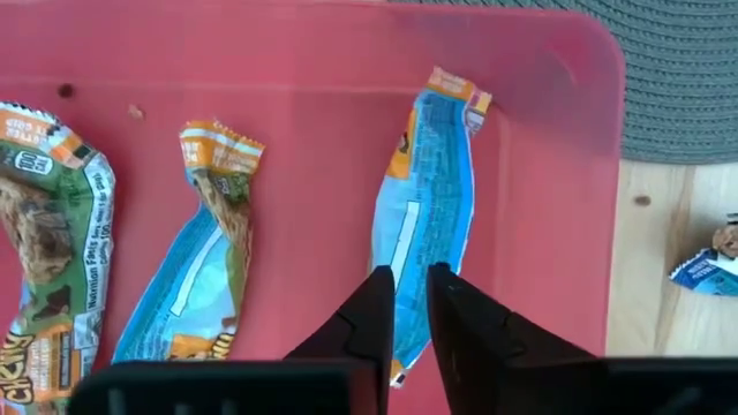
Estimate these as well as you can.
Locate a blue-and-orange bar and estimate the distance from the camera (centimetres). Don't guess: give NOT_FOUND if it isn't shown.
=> column 421, row 197, 14.1 centimetres
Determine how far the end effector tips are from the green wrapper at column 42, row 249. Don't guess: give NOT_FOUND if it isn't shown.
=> 13.8 centimetres
